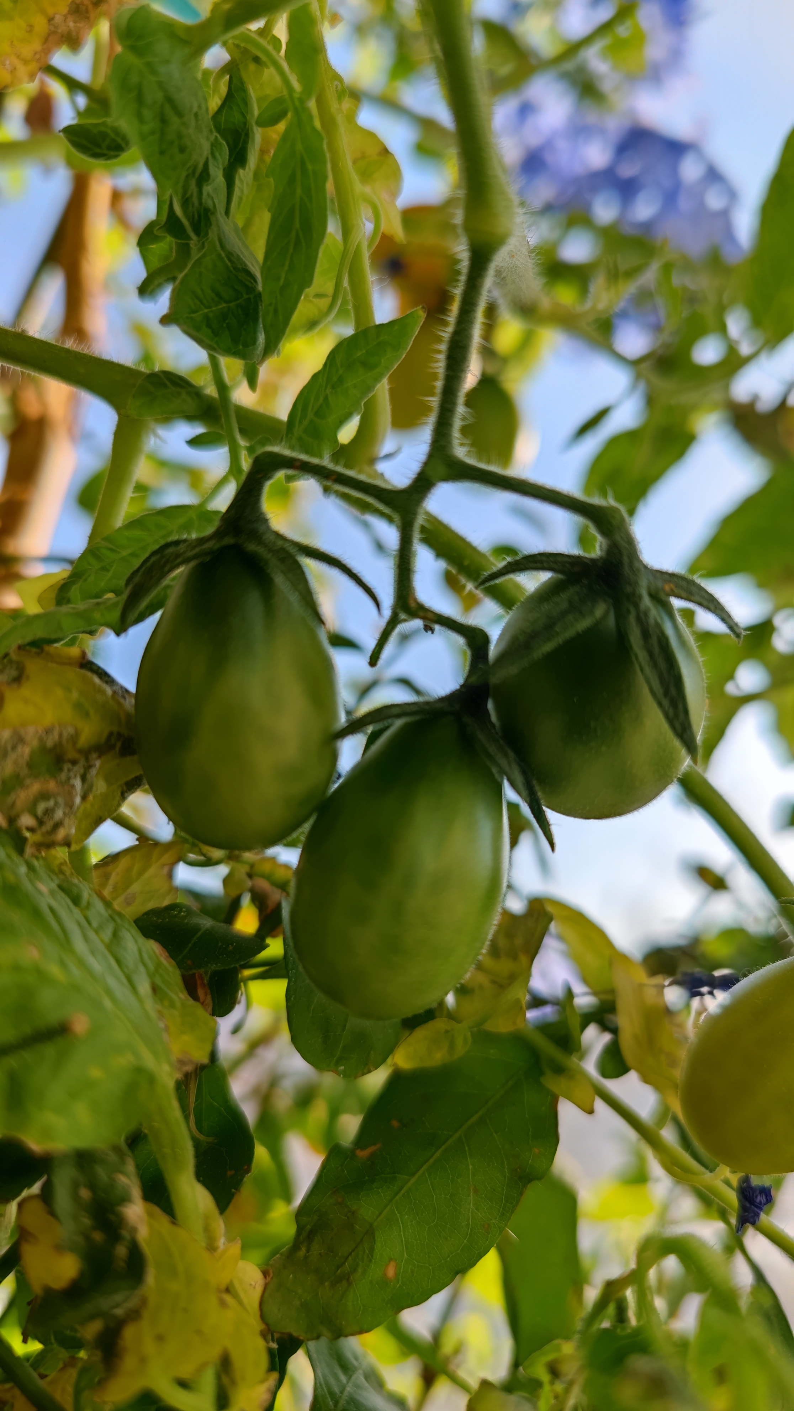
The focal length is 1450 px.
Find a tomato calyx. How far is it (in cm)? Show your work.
Pixel: (629, 611)
Endpoints: (499, 566), (739, 637)
Span in the image = sqrt((739 - 499)^2 + (637 - 566)^2) = 250 px
Real span: about 3.8 cm
Depth = focal length * real span / span in the image = 1450 * 3.8 / 250 = 22.0 cm
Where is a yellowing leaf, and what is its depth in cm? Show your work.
Pixel: (647, 1027)
Endpoints: (619, 951), (676, 1111)
Span in the image = sqrt((676 - 619)^2 + (1111 - 951)^2) = 170 px
Real span: about 3.4 cm
Depth = focal length * real span / span in the image = 1450 * 3.4 / 170 = 29.0 cm
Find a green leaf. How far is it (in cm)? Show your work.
Pixel: (414, 1192)
Endpoints: (281, 1331), (536, 1057)
Span in the image = sqrt((536 - 281)^2 + (1331 - 1057)^2) = 374 px
Real span: about 6.9 cm
Depth = focal length * real span / span in the image = 1450 * 6.9 / 374 = 26.8 cm
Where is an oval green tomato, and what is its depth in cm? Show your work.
Pixel: (235, 706)
Endpoints: (229, 548), (243, 847)
Span in the image = sqrt((243 - 229)^2 + (847 - 548)^2) = 299 px
Real span: about 4.6 cm
Depth = focal length * real span / span in the image = 1450 * 4.6 / 299 = 22.3 cm
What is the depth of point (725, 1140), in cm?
25.6
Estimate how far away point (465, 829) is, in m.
0.221
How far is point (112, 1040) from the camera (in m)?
0.202
